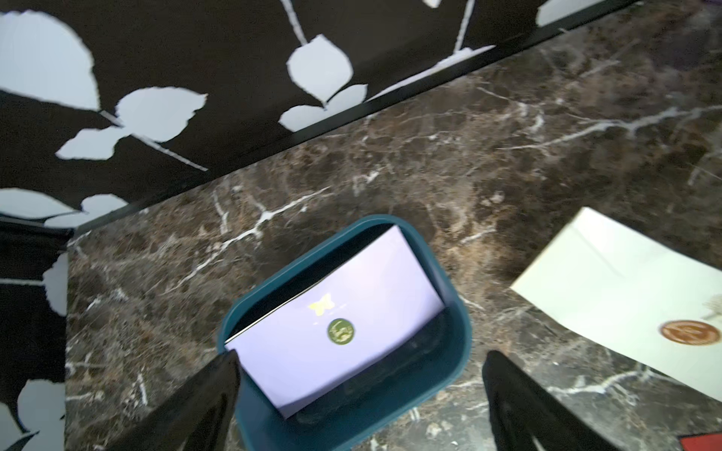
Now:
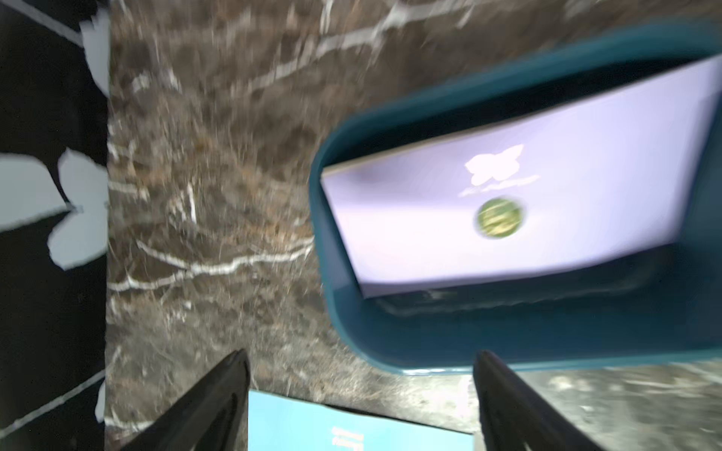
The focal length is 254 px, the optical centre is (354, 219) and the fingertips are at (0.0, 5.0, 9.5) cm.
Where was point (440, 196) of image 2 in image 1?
[302, 330]
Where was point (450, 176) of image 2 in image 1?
[302, 317]
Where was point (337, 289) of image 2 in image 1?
[263, 421]
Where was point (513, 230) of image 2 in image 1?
[352, 334]
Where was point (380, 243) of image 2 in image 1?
[281, 374]
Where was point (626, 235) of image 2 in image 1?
[416, 313]
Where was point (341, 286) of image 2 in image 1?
[265, 417]
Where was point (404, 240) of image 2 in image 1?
[295, 365]
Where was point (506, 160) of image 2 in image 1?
[326, 301]
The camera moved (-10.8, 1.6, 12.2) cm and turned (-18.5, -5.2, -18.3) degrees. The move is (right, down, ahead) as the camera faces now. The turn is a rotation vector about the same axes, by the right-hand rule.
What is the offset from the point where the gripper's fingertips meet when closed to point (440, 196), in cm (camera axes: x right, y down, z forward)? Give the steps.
In image 1: (302, 330)
Lens distortion: small
Corrected for the turn = (302, 330) rotated by (18.5, 5.2, 18.3) degrees = (311, 226)
Disparity in x = 311 - 440 = -129 px
Pixels from centre = 311 - 354 = -43 px
Depth = (focal length * move right - pixels from centre * move ahead) / disparity = (254 * (-10.8) - (-43) * 12.2) / (-129) = (-2743.2 - (-524.6)) / (-129) = -2218.6 / (-129) = 17.2 cm
Right of the camera = (x - centre x) * depth / focal length = (440 - 354) * 17.2 / 254 = 5.8 cm
Down from the camera = (y - centre y) * depth / focal length = (196 - 219) * 17.2 / 254 = -1.6 cm
Offset = (right, down, depth) - fingertips = (5.8, -1.6, 17.2) - (0.0, 5.0, 9.5) = (5.8, -6.6, 7.7) cm
Would closing now pinch that exact spot? no
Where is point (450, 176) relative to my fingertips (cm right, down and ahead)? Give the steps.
In image 1: (302, 317)
Lens distortion: small
Corrected for the turn = (302, 317) rotated by (18.5, 5.2, 18.3) degrees = (314, 215)
Disparity in x = 314 - 450 = -136 px
Pixels from centre = 314 - 354 = -40 px
Depth = (focal length * move right - pixels from centre * move ahead) / disparity = (254 * (-10.8) - (-40) * 12.2) / (-136) = (-2743.2 - (-488)) / (-136) = -2255.2 / (-136) = 16.6 cm
Right of the camera: about 6.2 cm
Down from the camera: about -2.6 cm
Offset = (right, down, depth) - fingertips = (6.2, -2.6, 16.6) - (0.0, 5.0, 9.5) = (6.2, -7.6, 7.1) cm
Would closing now pinch that exact spot? no
